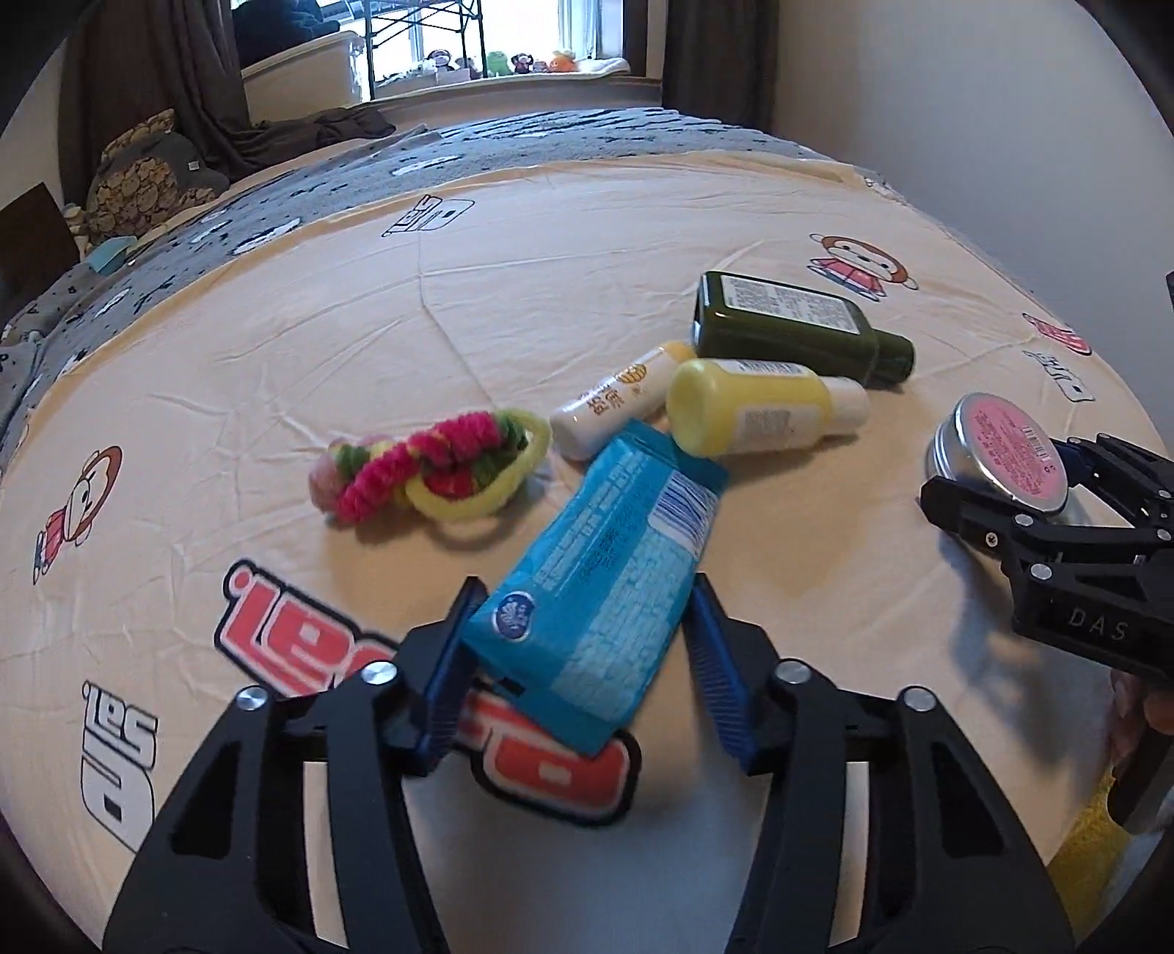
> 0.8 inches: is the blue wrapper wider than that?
Yes
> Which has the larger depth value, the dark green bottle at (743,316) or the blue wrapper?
The dark green bottle
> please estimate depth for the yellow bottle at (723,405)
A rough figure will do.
5 inches
